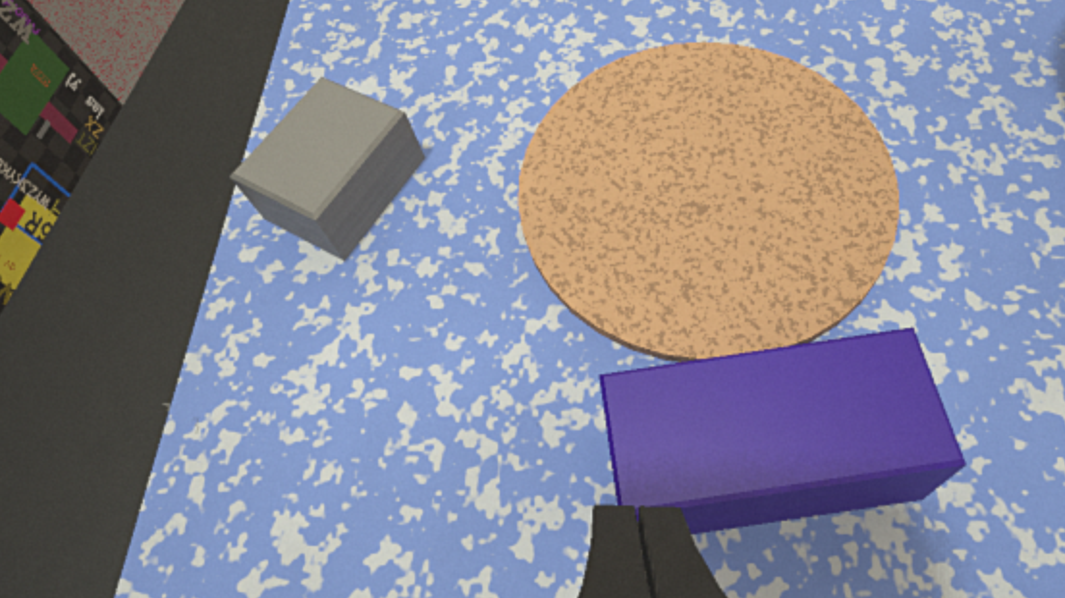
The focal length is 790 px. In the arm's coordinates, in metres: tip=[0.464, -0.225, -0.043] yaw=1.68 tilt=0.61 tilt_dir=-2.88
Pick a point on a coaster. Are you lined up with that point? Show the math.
Coaster: pixel (709, 201)
Where the gripper would land, going straight down: (642, 557)
Error right in the picture ≈ 0.019 m
Error up in the picture ≈ 0.083 m
Picture right, in the arm's axes = (cos(yaw), sin(yaw)) = (cos(1.68), sin(1.68)) = (-0.109, 0.994)
Picture up, in the arm's axes = (-sin(yaw), cos(yaw)) = (-0.994, -0.109)
Move = error right · picture right + error up · picture up = 0.019 · (-0.109, 0.994) + 0.083 · (-0.994, -0.109) = (-0.085, 0.010) m
New position = tip + move = (0.464, -0.225) + (-0.085, 0.010) = (0.379, -0.215) m
Distance to move = √((-0.085)² + 0.010²) = 0.086 m
Lined up (within 0.02 m)? 0.086 ≥ 0.02, so no
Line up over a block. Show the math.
Block: pixel (780, 433)
Where the gripper would land, going straight down: (642, 557)
Error right in the picture ≈ 0.026 m
Error up in the picture ≈ 0.017 m
Picture right, in the arm's axes = (cos(yaw), sin(yaw)) = (cos(1.68), sin(1.68)) = (-0.109, 0.994)
Picture up, in the arm's axes = (-sin(yaw), cos(yaw)) = (-0.994, -0.109)
Move = error right · picture right + error up · picture up = 0.026 · (-0.109, 0.994) + 0.017 · (-0.994, -0.109) = (-0.020, 0.024) m
New position = tip + move = (0.464, -0.225) + (-0.020, 0.024) = (0.444, -0.201) m
Distance to move = √((-0.020)² + 0.024²) = 0.031 m
Lined up already (within 0.02 m)? 0.031 ≥ 0.02, so no
